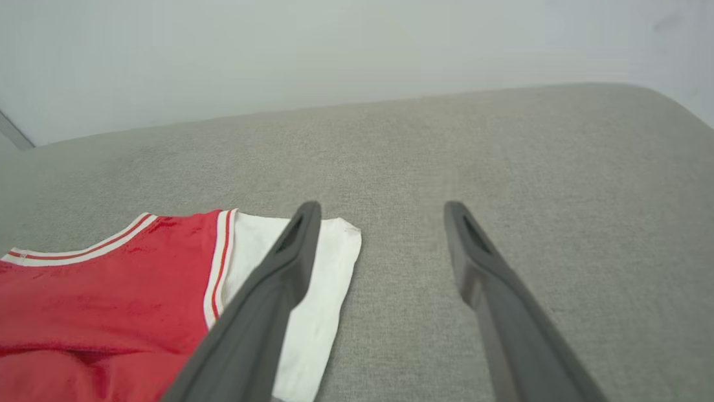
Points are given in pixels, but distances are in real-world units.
Question: What is the distance between the spot at pixel 84,401 and the spot at pixel 511,57, measured point to point? Tell me briefly.
Answer: Looks like 675 mm.

Question: Estimate how far from the lens the spot at pixel 511,57 is. Answer in a sentence.
Answer: I'd estimate 539 mm.

Question: Checking: how far is the spot at pixel 347,243 from my camera right now? Tell me briefly.
Answer: 258 mm, roughly.

Question: In terms of distance to the camera, which is greater: the spot at pixel 515,52 or the spot at pixel 169,154? Answer in a sentence.
Answer: That's the spot at pixel 515,52.

Question: For this image, is the spot at pixel 446,380 less than 100 mm away from the camera? Answer yes or no.
Answer: no

Question: depth of the spot at pixel 131,256
Tell me briefly.
Answer: Looks like 290 mm.

Question: How far off is the spot at pixel 169,154 from the spot at pixel 515,52? Tell me briefly.
Answer: Close to 572 mm.

Question: Find the distance between the spot at pixel 84,401 and the camera. Tell me briefly.
Answer: 192 mm from the camera.

